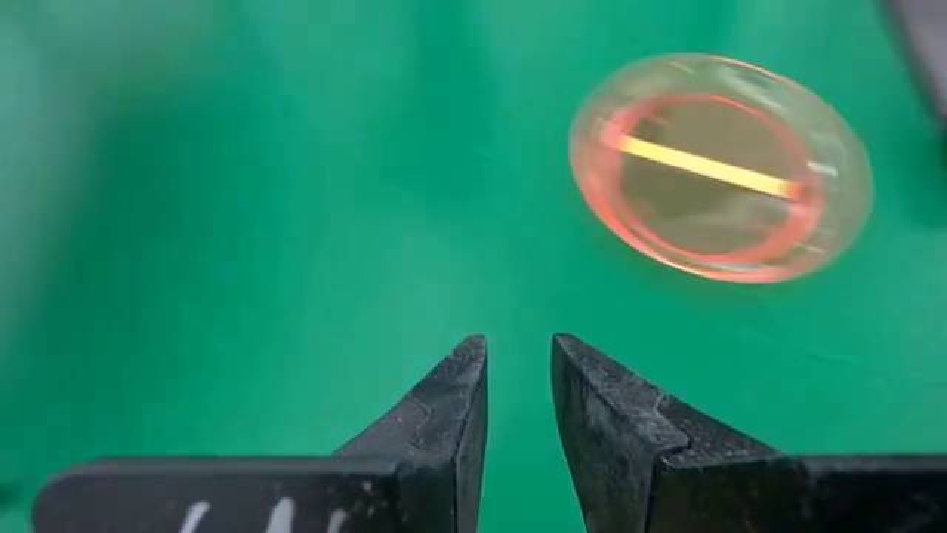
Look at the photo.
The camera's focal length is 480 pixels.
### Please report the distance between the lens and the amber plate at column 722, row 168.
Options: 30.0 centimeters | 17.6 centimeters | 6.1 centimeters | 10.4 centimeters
30.0 centimeters

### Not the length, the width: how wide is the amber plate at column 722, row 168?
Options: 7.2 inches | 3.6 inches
7.2 inches

